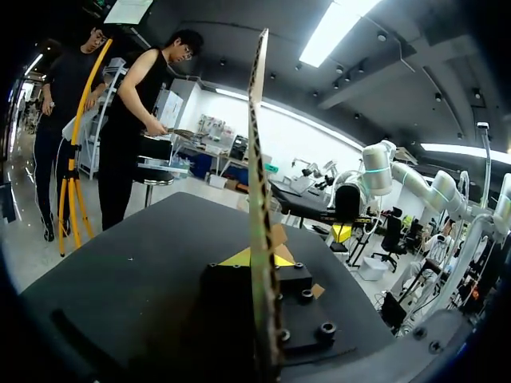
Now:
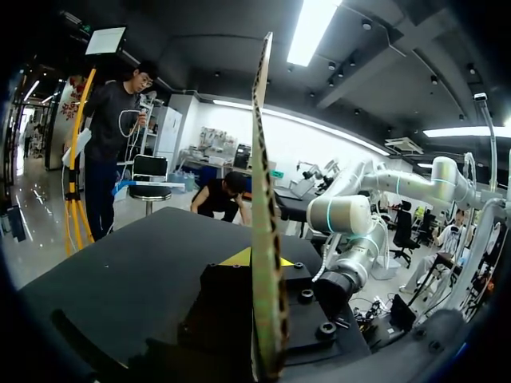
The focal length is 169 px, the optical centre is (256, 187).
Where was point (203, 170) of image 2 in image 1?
[198, 157]
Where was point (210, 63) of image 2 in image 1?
[218, 51]
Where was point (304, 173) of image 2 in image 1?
[303, 170]
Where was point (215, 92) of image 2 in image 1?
[218, 80]
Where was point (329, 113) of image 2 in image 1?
[329, 114]
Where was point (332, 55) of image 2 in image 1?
[343, 60]
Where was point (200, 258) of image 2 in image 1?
[231, 247]
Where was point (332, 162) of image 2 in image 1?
[331, 162]
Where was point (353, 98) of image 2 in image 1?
[355, 103]
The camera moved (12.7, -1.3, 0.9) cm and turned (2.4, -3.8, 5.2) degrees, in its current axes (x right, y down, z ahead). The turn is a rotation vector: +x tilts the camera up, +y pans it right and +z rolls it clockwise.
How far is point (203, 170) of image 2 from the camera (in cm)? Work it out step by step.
Same point in image 1: (198, 157)
Lens distortion: small
Without the rotation = (198, 157) rotated by (-2.4, 3.8, -5.2) degrees = (208, 170)
Shift in x = 208 - 203 = 5 px, too small to triangulate
Estimated depth ~ 436.3 cm
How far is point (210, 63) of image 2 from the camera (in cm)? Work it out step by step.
Same point in image 1: (218, 51)
Lens distortion: too large to triangulate
Estimated depth ~ 324.4 cm
